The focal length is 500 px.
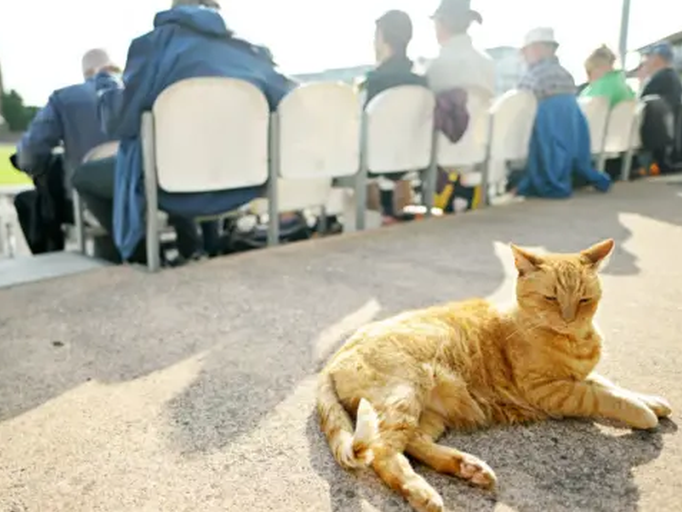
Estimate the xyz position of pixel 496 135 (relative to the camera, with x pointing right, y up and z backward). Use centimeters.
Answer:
(130, 102, -430)

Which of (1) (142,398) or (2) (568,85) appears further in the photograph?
(2) (568,85)

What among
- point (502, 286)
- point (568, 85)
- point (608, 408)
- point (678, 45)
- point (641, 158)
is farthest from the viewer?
point (678, 45)

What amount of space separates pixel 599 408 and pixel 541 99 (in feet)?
13.4

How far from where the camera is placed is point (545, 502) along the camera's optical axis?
2.90 ft

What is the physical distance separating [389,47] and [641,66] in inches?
194

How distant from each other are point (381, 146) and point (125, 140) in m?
1.67

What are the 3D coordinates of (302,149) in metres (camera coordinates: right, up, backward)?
(-0.22, 0.61, -2.84)

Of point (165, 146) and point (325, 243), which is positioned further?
point (325, 243)

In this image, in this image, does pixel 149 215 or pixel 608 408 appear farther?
pixel 149 215

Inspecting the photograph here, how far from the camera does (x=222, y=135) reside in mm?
2436

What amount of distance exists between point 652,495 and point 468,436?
1.04 ft

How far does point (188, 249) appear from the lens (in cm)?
275

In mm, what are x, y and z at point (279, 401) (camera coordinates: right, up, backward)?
(-150, -348, -1208)

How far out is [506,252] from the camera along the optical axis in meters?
2.68

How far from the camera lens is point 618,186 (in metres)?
5.33

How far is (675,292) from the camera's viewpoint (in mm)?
2032

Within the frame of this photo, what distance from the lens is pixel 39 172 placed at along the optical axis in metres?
3.25

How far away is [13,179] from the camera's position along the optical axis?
39.7 feet

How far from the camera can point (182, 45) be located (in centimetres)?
231

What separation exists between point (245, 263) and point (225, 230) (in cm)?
82

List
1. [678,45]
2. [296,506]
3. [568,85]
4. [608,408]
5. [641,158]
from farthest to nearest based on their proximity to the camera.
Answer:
[678,45], [641,158], [568,85], [608,408], [296,506]

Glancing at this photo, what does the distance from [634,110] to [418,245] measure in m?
3.95
